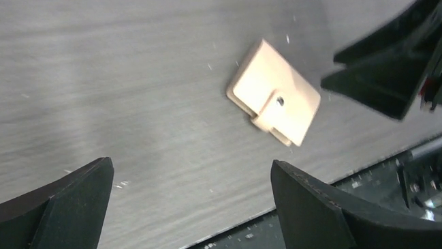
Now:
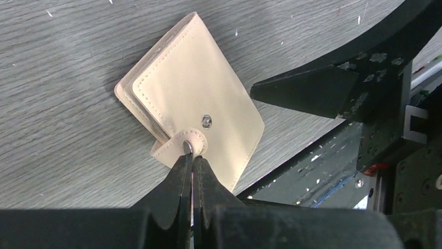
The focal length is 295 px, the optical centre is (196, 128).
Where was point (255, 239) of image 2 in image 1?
on the gripper
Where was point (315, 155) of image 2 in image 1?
[355, 181]
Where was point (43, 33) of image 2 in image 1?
[207, 72]
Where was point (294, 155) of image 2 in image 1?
[341, 178]
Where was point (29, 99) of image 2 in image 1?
[195, 105]
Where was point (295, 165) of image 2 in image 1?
[343, 185]
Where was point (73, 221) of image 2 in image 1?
on the gripper
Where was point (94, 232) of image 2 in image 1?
on the gripper
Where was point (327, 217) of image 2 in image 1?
on the gripper
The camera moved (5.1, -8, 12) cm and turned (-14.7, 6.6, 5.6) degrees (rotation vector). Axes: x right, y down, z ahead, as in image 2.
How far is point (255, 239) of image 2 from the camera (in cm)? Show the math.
Match in image 1: it moves with the camera, so can't triangulate
Depth ≈ 3.2 cm
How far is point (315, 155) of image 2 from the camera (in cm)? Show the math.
Match in image 1: (355, 181)
Lens distortion: small
Without the rotation = (355, 181) rotated by (14.7, -6.6, -5.6) degrees = (313, 91)
Parallax in y = 91 − 155 = -64 px
Pixels from centre = 91 − 128 = -37 px
Depth = (focal length × move down − pixels from centre × move ahead) ÷ parallax = (295 × (-8) − (-37) × 12) ÷ (-64) = (-2360 − (-444)) ÷ (-64) = -1916 ÷ (-64) = 29.9 cm
